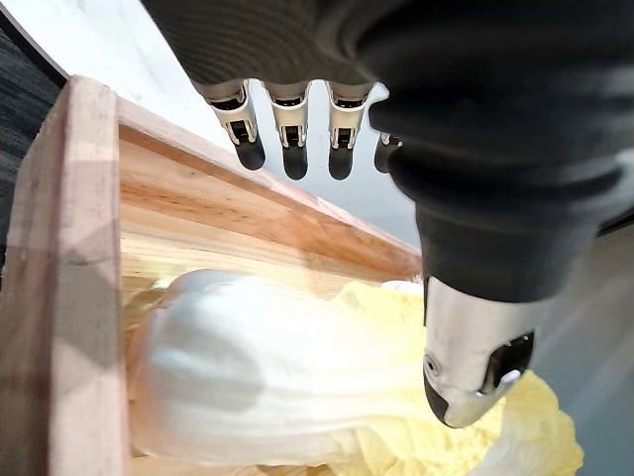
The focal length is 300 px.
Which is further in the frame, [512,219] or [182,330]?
[182,330]

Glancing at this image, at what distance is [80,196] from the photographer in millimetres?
98

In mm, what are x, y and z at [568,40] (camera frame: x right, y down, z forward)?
(33, -28, 41)

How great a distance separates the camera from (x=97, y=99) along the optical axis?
4.73 inches

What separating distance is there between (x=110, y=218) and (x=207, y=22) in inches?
2.81

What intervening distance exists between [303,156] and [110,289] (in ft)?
0.408

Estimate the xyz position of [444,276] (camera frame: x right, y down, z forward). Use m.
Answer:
(0.030, 0.007, 0.075)

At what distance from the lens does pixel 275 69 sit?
0.264ft

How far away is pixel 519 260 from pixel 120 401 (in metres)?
0.107

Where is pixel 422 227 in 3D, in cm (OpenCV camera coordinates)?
(2.4, -0.5, 7.4)

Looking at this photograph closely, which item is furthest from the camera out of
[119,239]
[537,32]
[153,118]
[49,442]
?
[153,118]

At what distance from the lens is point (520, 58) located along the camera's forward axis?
44mm

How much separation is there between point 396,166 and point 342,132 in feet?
0.322

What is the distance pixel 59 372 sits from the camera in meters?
0.076

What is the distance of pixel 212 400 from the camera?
0.375ft

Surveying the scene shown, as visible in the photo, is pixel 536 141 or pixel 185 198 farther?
pixel 185 198

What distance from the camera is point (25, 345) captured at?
88mm

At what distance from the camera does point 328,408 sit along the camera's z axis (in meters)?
0.142

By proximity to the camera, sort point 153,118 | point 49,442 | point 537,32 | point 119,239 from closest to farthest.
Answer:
point 537,32, point 49,442, point 119,239, point 153,118

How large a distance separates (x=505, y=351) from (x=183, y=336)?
110 mm

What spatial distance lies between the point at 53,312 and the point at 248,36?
0.285ft

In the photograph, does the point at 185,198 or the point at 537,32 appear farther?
the point at 185,198

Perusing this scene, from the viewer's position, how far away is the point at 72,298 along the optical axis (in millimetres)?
85
